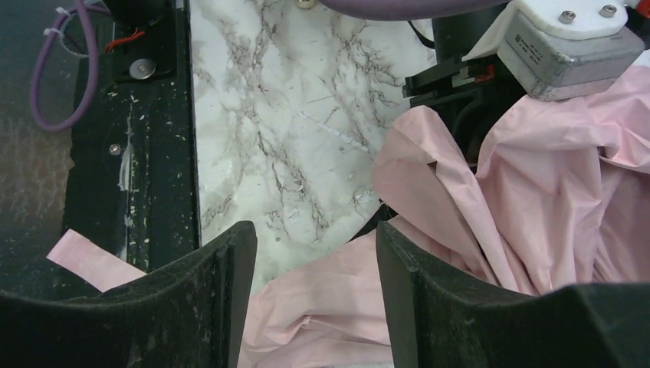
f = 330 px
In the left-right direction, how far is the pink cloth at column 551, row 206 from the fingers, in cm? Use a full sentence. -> The left/right displacement of the pink cloth at column 551, row 206 relative to the tool tip is 12.8 cm to the right.
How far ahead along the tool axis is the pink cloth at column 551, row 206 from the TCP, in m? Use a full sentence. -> For the fingertips to be even with the pink cloth at column 551, row 206, the arm must advance 0.025 m.
